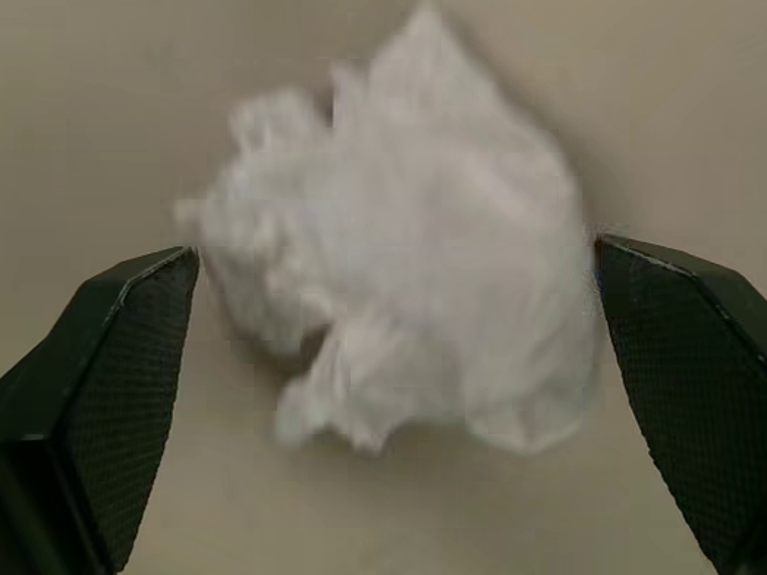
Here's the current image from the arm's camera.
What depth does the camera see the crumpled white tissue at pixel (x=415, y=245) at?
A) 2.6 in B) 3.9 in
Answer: B
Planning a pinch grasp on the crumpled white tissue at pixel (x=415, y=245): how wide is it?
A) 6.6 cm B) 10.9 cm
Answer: A
